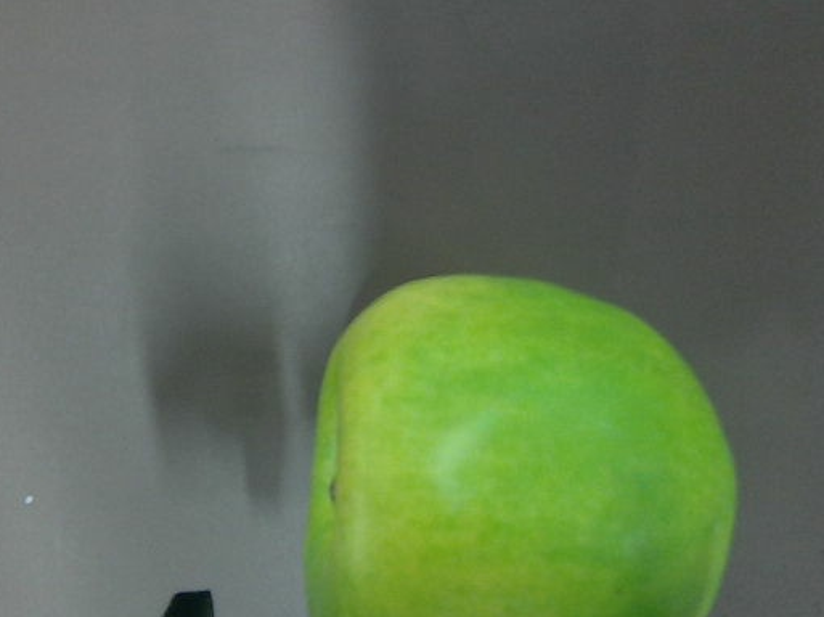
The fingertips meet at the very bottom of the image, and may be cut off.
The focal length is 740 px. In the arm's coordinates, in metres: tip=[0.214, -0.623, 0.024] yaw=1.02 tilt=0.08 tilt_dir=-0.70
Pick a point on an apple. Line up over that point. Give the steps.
Apple: pixel (521, 495)
Where the gripper would land: (436, 604)
Gap right in the picture: about 0.014 m
Gap up in the picture: about 0.032 m
Picture right, in the arm's axes = (cos(yaw), sin(yaw)) = (cos(1.02), sin(1.02)) = (0.523, 0.852)
Picture up, in the arm's axes = (-sin(yaw), cos(yaw)) = (-0.852, 0.523)
Move = gap right * picture right + gap up * picture up = 0.014 * (0.523, 0.852) + 0.032 * (-0.852, 0.523) = (-0.020, 0.029) m
Target = tip + move = (0.214, -0.623) + (-0.020, 0.029) = (0.194, -0.594) m
Length of the move = sqrt((-0.020)^2 + 0.029^2) = 0.035 m
Lined up already (within 0.02 m)? 0.035 >= 0.02, so no
